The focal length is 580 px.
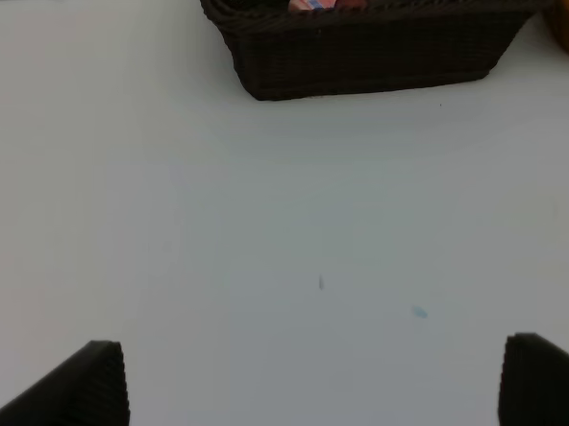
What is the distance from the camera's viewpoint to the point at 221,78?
0.545 metres

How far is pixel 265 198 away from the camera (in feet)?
1.521

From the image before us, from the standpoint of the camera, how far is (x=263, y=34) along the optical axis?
18.00 inches

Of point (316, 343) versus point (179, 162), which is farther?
point (179, 162)

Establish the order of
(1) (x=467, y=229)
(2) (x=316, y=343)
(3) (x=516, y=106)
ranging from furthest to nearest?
(3) (x=516, y=106) → (1) (x=467, y=229) → (2) (x=316, y=343)

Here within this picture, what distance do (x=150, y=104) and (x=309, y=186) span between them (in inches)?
6.61

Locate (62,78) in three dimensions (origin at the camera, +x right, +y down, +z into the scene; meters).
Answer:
(-0.203, -0.124, 0.541)

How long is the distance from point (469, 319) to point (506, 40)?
0.252m

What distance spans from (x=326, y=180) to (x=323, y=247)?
6.4 cm

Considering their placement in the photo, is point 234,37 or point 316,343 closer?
point 316,343

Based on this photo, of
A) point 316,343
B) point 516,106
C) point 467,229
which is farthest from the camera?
point 516,106

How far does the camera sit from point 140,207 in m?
0.457

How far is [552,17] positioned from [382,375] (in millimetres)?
420

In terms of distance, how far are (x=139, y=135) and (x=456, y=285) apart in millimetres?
285

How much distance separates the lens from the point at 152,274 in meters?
0.422

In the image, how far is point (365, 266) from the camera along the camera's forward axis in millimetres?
427

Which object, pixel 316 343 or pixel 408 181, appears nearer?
pixel 316 343

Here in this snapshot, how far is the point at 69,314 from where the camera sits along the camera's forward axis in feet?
1.324

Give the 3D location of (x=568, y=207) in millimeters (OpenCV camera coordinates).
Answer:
(222, -4, 460)

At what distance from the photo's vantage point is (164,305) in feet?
1.337

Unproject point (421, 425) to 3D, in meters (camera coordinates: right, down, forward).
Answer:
(0.084, 0.130, 0.360)

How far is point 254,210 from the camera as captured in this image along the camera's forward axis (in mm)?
456

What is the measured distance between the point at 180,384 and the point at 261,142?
21.5cm
